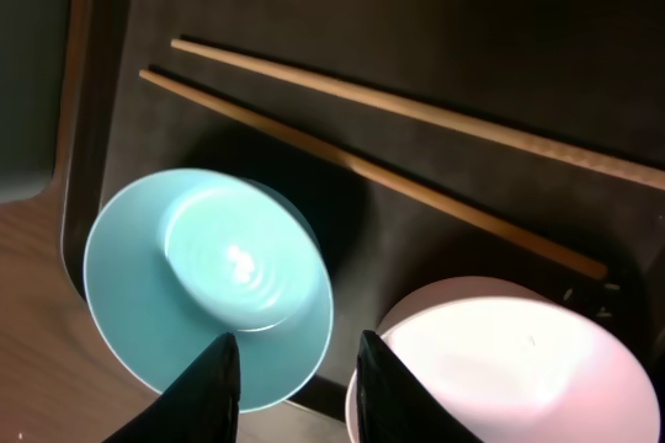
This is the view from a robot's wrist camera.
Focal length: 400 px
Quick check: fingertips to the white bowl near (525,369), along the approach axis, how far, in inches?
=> 3 inches
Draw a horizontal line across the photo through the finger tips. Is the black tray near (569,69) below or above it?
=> above
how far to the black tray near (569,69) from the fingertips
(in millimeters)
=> 168 millimeters
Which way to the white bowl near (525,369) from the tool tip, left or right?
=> right
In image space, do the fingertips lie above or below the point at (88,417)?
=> above
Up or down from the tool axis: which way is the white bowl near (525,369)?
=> down
